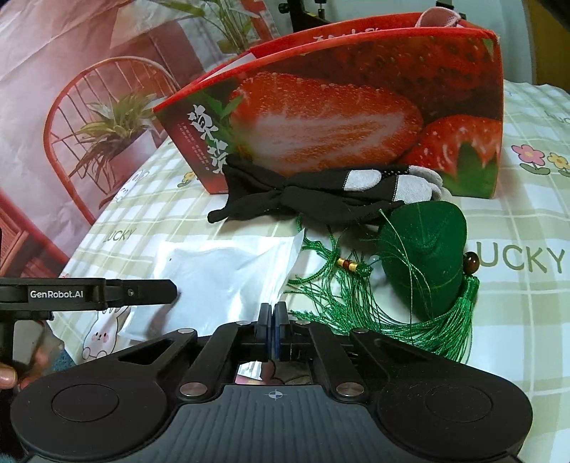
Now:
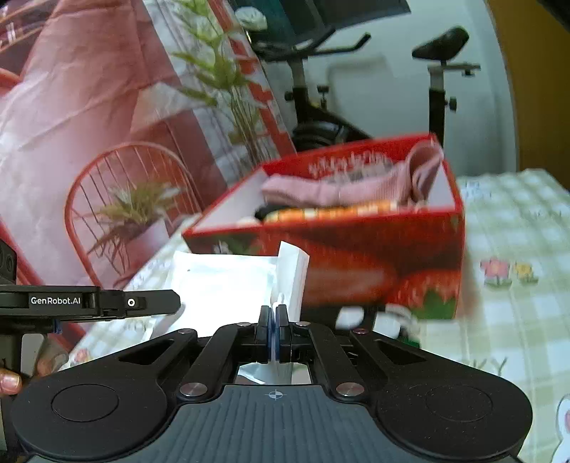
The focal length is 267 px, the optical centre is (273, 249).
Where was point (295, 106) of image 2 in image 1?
[290, 18]
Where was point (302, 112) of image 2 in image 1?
[299, 22]
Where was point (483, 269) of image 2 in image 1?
[516, 153]
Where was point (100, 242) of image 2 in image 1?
[82, 162]
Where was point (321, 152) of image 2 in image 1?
[318, 29]
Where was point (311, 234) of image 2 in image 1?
[305, 67]
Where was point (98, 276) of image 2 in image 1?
[82, 198]
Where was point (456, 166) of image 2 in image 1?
hidden
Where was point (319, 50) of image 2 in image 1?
out of view
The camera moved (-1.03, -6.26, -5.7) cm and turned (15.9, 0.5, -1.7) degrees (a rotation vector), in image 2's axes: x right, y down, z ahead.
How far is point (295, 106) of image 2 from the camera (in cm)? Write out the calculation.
In image 1: (290, 18)
Lens distortion: too large to triangulate
Estimated depth ≈ 109.4 cm
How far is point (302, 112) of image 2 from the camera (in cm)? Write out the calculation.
In image 1: (299, 22)
Lens distortion: too large to triangulate
Estimated depth ≈ 107.2 cm
